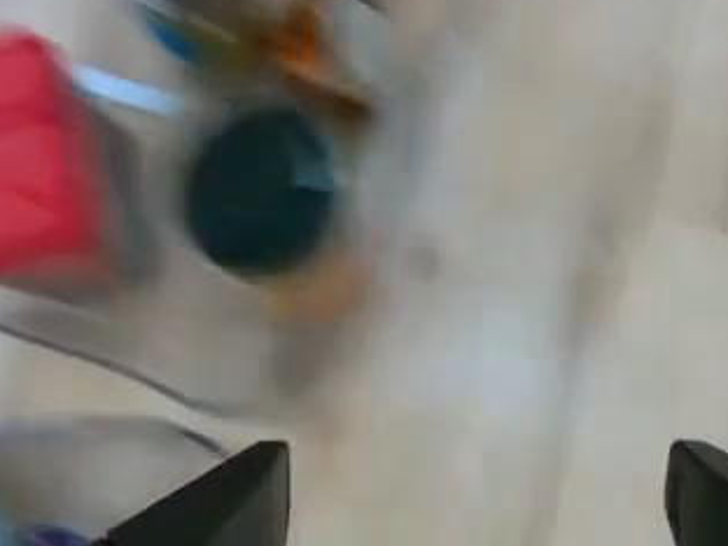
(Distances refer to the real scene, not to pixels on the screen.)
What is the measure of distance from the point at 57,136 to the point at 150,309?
0.095m

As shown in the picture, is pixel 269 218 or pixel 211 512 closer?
pixel 211 512

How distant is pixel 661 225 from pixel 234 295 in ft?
0.578

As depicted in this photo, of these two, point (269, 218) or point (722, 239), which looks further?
point (722, 239)

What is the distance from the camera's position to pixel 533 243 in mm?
306

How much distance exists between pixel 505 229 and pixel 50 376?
0.187 metres

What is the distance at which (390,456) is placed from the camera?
29.3 centimetres

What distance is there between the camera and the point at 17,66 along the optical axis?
224 millimetres

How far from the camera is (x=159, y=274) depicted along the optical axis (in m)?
0.302

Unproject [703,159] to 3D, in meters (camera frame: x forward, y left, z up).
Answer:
(0.313, -0.143, 0.047)

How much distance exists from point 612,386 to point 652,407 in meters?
0.019

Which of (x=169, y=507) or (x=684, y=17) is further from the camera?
(x=684, y=17)

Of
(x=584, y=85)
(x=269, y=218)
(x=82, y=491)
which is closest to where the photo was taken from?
(x=269, y=218)

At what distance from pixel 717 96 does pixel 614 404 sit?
138mm

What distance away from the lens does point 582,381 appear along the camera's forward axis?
0.298m

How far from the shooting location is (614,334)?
0.301 m

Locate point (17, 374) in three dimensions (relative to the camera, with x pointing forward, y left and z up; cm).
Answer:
(29.5, 13.2, -3.9)

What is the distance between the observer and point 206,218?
0.190 metres

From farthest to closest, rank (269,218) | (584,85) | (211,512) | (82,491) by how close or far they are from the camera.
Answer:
(584,85), (82,491), (269,218), (211,512)

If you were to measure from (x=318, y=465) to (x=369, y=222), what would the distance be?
0.322ft

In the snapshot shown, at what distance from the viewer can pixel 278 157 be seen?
0.631ft

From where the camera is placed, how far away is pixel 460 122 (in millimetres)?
313

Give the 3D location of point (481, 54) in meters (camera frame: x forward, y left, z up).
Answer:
(0.317, -0.049, 0.089)
